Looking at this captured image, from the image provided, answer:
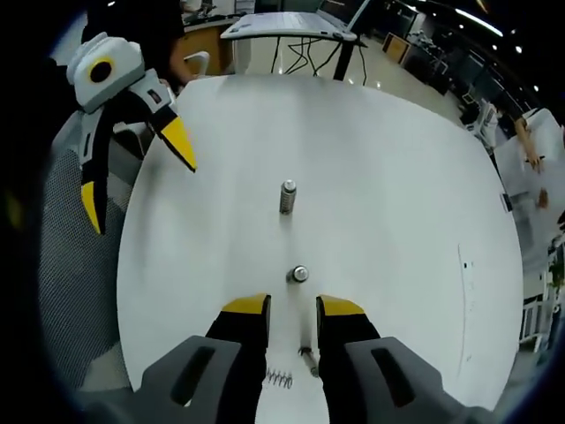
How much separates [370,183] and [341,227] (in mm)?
92

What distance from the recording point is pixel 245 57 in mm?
1684

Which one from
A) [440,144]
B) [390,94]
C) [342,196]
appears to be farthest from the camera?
[390,94]

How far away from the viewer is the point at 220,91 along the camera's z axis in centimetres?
32.5

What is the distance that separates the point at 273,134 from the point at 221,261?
0.206 meters

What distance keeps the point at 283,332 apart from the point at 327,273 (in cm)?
8.6

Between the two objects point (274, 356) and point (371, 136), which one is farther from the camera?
point (371, 136)

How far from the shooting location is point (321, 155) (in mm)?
274

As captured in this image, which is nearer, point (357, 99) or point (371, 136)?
point (371, 136)

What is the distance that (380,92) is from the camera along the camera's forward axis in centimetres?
39.7

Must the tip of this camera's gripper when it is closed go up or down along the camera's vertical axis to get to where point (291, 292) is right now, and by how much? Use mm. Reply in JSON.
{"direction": "down", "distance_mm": 25}

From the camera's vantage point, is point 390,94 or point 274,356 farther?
point 390,94

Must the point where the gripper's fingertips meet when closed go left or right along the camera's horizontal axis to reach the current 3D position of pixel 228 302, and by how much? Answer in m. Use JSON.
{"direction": "left", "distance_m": 0.072}

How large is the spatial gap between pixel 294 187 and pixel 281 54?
9.870 feet

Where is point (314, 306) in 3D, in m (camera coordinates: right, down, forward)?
(0.029, 0.103, 0.192)

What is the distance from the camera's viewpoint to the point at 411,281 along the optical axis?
8.34 inches

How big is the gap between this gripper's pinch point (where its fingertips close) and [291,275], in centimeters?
7.8

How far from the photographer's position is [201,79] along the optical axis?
1.141 feet

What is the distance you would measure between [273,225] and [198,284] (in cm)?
11.5

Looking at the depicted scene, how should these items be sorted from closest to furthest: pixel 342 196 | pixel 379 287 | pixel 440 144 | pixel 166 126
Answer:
pixel 166 126 < pixel 379 287 < pixel 342 196 < pixel 440 144

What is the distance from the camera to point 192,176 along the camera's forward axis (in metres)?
0.239

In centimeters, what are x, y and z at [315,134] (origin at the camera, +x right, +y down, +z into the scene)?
(4.4, -13.5, 29.0)

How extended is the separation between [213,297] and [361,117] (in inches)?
15.97

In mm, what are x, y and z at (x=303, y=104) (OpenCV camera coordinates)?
(27, -218, 322)

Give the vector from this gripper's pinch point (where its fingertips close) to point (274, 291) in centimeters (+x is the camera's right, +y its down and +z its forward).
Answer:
(-2.1, 2.2, 6.9)

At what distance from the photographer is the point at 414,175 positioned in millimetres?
287

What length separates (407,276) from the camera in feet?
0.702
